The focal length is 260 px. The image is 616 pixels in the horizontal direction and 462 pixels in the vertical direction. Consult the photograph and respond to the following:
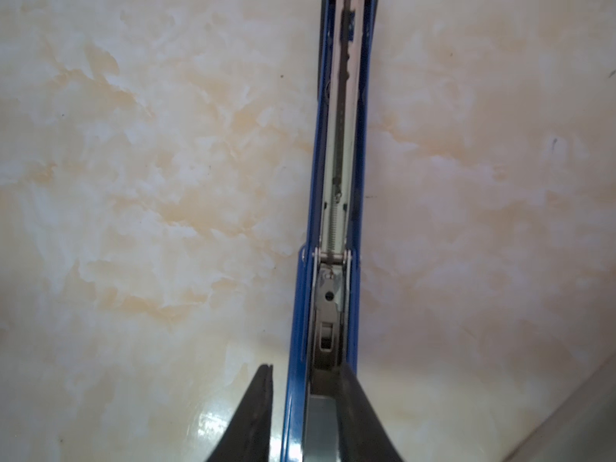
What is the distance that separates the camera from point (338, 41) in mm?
128

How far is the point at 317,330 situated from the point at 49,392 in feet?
0.509

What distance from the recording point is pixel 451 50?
147mm

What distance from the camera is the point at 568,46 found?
0.144 m

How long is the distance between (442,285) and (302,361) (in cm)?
8.0

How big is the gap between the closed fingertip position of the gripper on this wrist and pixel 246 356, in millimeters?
52

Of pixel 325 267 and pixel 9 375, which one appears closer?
pixel 325 267

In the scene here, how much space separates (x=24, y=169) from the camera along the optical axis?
151 mm

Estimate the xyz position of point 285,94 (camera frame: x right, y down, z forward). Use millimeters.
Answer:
(-13, -73, 148)

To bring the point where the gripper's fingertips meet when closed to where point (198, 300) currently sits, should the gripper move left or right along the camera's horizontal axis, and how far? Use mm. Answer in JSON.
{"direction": "left", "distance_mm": 56}

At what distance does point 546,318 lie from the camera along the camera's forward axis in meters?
0.131

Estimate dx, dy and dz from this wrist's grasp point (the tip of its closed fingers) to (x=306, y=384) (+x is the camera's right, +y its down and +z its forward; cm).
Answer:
(0.2, 0.9, 1.4)

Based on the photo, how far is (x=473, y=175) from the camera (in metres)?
0.140

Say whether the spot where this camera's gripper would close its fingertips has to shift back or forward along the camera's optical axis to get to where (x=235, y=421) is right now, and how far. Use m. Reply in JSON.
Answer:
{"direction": "back", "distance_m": 0.027}

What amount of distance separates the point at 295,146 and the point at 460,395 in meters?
0.147

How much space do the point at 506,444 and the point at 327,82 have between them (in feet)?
0.608

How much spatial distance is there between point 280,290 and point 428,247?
8.1cm

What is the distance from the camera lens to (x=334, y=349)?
108 millimetres

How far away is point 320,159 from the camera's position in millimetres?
119

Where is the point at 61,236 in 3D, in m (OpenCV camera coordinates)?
(-0.143, 0.003, 0.146)

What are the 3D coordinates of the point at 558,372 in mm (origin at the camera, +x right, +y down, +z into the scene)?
(122, 65, 129)

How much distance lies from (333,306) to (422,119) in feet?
0.352

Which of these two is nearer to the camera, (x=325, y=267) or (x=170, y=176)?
(x=325, y=267)

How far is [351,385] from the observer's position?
0.080 meters
